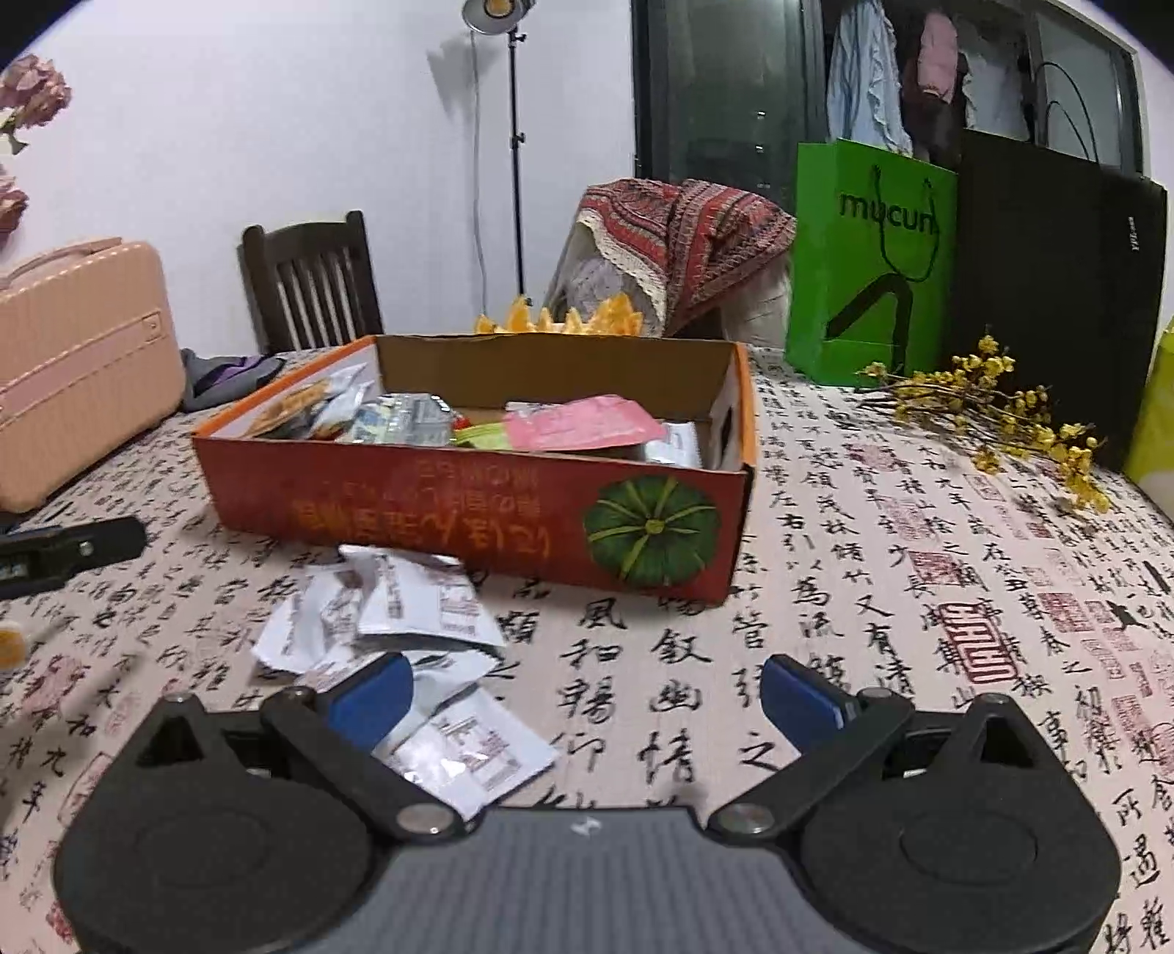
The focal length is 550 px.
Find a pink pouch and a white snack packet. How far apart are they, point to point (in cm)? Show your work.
Pink pouch: pixel (593, 422), depth ≈ 26.2 cm
White snack packet: pixel (475, 753), depth ≈ 17.9 cm
Offset across the image ≈ 13.8 cm
Depth offset = 26.2 − 17.9 = 8.3 cm
Straight-line distance = √(offset across the image² + depth offset²) = √(13.8² + 8.3²) = 16.1 cm
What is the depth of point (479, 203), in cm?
155.4
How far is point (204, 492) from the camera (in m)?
0.361
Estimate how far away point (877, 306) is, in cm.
48.5
